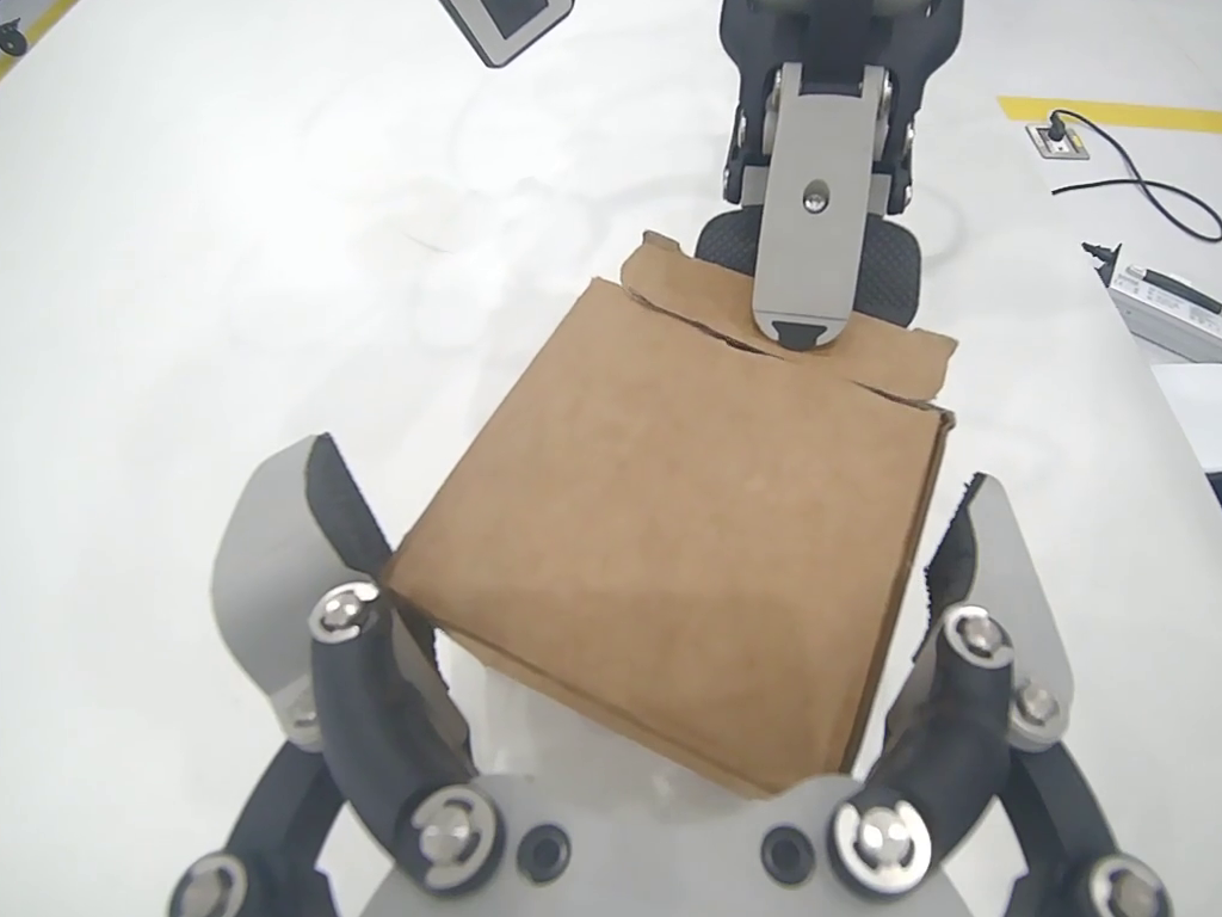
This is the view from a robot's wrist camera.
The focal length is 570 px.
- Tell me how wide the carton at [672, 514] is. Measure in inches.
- 3.5 in
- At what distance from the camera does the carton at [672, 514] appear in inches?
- 4.3 in
